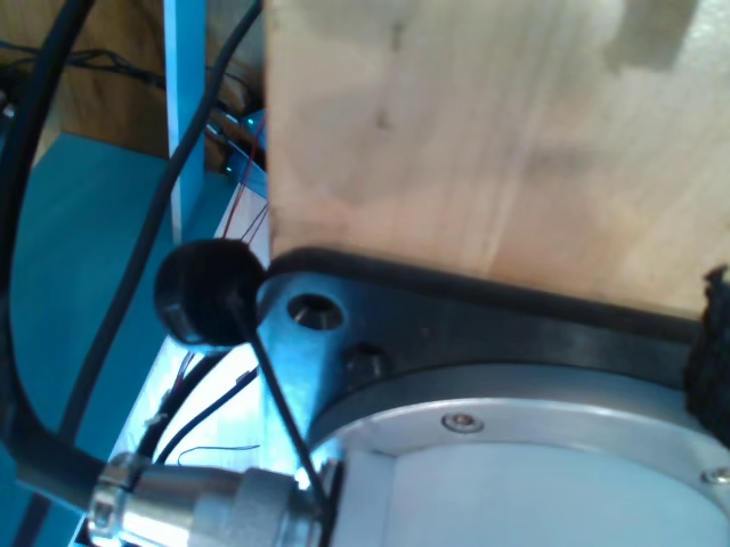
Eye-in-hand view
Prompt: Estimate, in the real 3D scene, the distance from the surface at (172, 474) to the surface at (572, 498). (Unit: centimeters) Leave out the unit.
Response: 8.5

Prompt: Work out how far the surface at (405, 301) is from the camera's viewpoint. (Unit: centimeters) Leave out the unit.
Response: 13.5

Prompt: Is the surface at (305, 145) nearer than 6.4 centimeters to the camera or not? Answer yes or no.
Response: No.

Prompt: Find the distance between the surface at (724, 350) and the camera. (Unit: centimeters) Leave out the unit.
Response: 12.9

